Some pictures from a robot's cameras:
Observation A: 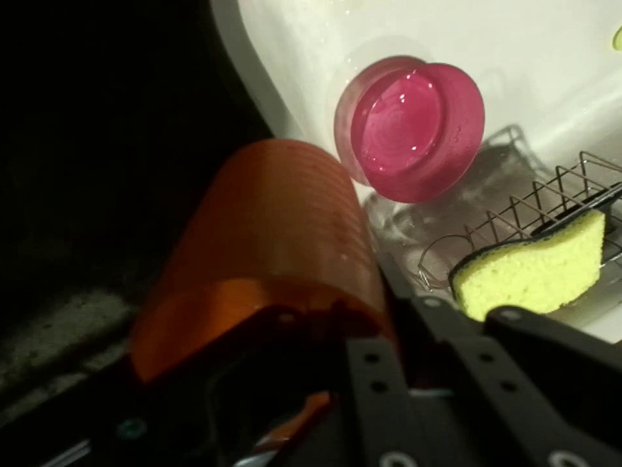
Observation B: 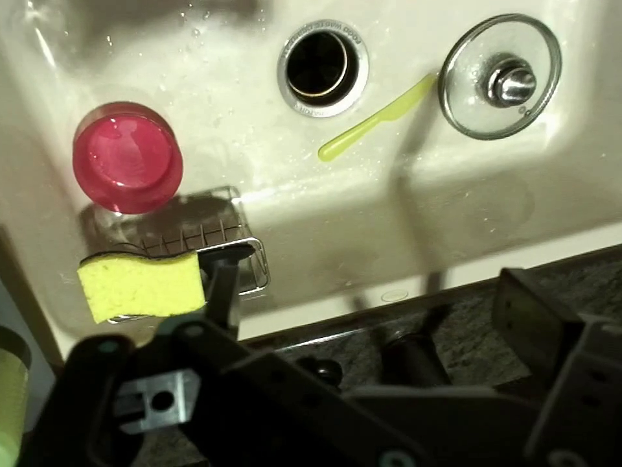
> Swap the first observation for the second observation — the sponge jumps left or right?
left
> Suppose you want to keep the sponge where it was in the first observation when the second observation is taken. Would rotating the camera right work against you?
yes
